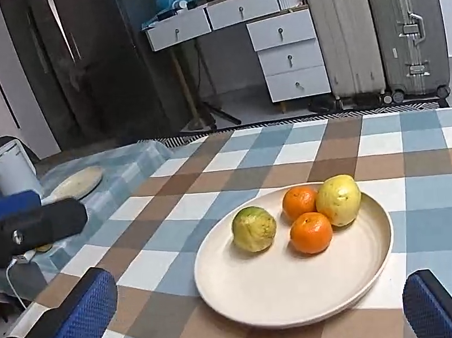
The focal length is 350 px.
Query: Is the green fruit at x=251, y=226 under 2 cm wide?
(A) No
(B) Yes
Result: A
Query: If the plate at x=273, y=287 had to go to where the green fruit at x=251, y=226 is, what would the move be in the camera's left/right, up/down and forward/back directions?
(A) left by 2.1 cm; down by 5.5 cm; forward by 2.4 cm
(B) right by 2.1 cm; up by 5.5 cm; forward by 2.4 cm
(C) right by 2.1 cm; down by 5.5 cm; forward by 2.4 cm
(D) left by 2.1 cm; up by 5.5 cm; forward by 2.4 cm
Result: D
